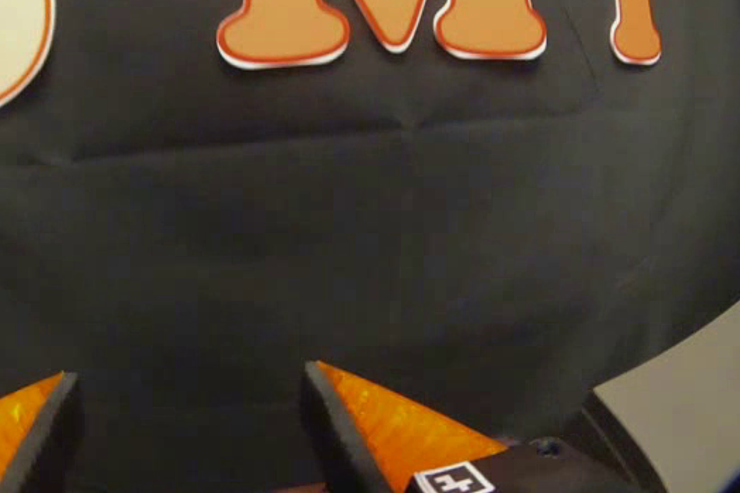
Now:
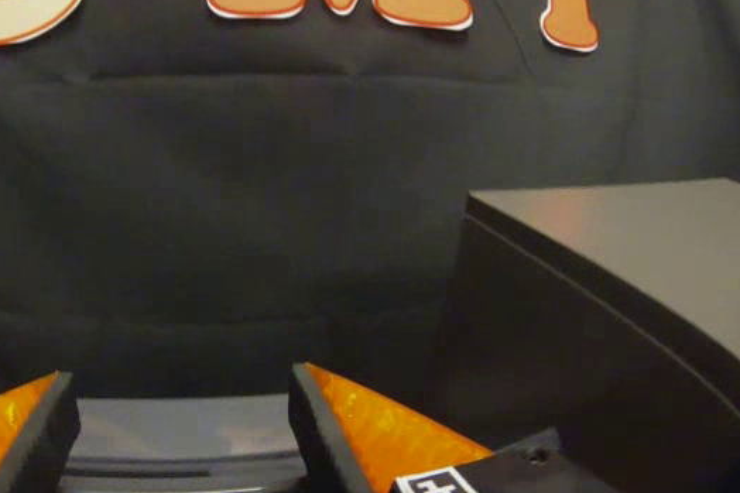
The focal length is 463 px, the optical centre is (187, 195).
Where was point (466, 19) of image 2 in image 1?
[540, 42]
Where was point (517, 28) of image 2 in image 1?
[588, 47]
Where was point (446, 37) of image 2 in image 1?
[518, 68]
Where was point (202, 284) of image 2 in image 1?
[235, 374]
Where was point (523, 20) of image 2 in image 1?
[593, 36]
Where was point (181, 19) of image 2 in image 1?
[183, 74]
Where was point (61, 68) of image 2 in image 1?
[34, 147]
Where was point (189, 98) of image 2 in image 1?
[205, 176]
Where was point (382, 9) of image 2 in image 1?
[445, 40]
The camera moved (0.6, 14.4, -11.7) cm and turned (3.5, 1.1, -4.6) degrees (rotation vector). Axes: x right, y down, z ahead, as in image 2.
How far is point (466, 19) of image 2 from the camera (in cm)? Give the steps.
In image 1: (540, 42)
Lens distortion: too large to triangulate
Depth ≈ 51.2 cm
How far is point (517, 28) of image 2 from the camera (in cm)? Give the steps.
In image 1: (588, 47)
Lens distortion: too large to triangulate
Depth ≈ 51.8 cm
